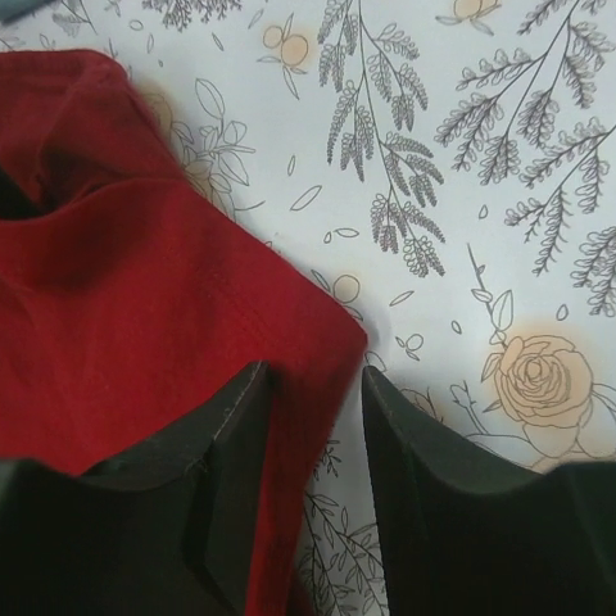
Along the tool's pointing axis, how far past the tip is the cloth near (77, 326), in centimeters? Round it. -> 3 cm ahead.
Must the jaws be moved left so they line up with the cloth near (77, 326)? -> Yes
